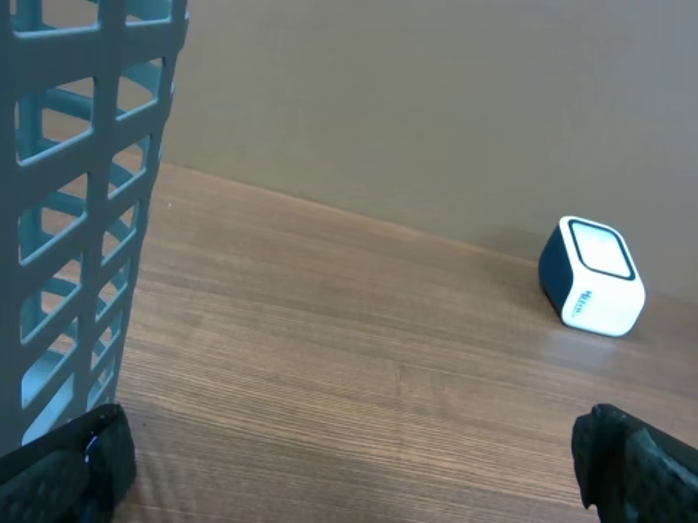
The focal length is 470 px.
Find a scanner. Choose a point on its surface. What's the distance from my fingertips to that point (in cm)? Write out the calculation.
Where the fingertips would meet: pixel (355, 429), depth ≈ 9.5 cm
Scanner: pixel (592, 275), depth ≈ 50.4 cm
Forward = object depth − fingertip depth = 50.4 − 9.5 = 40.9 cm
Right of the fingertips ≈ 25.0 cm
Down from the fingertips ≈ -2.0 cm
Straight-line distance = √(forward² + right² + down²) = √(40.9² + 25.0² + (-2.0)²) = 48.0 cm
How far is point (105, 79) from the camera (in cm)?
10.6
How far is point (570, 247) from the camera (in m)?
0.53
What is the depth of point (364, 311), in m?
0.44
